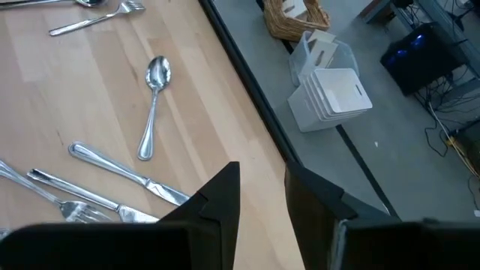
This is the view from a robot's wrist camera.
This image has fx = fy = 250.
The side of the gripper that the knife at (x=130, y=214) is on is the left.
The side of the gripper that the fork at (x=80, y=213) is on is the left.
The side of the gripper that the spoon at (x=159, y=72) is on is the left.
